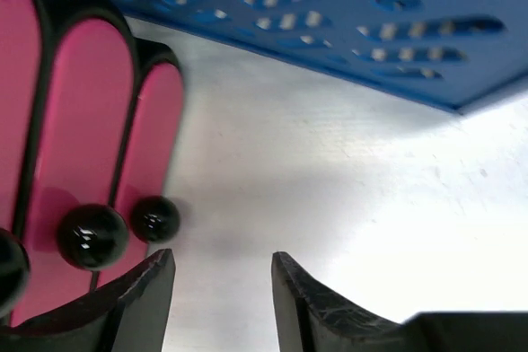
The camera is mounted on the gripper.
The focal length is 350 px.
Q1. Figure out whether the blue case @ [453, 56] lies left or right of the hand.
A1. Right

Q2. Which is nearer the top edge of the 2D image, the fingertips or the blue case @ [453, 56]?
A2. The blue case @ [453, 56]

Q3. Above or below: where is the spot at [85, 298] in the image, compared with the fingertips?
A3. Below

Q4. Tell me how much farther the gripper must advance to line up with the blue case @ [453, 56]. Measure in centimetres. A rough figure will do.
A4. 6 cm

